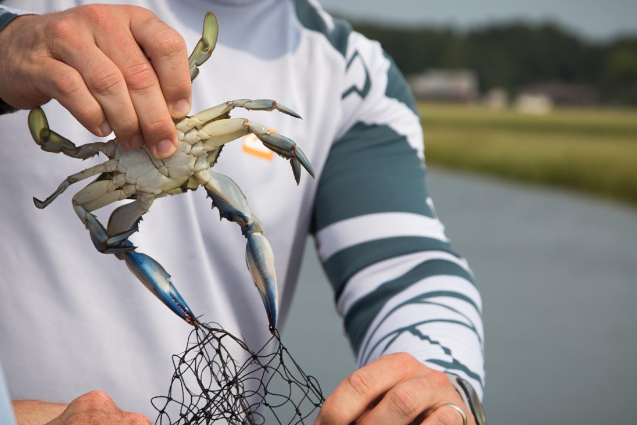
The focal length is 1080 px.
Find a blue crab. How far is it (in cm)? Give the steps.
Pixel: (173, 180)
Opposite edges: (35, 198), (314, 175)
Size in pixels = sqrt((314 - 35)**2 + (198 - 175)**2) = 280 px
Physical size ~ 19.0 cm
Distance = focal length * physical size / size in pixels = 1080 * 19.0 / 280 = 73.3 cm
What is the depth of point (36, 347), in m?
0.901
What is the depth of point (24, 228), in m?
0.901
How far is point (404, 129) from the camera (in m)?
1.011
